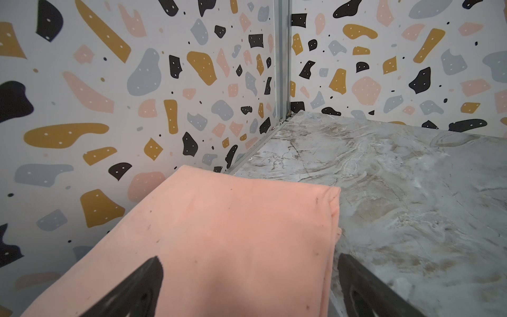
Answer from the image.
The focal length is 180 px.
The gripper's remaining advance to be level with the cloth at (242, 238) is 6 cm.
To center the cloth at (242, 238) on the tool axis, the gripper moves 1 cm left and 4 cm down.
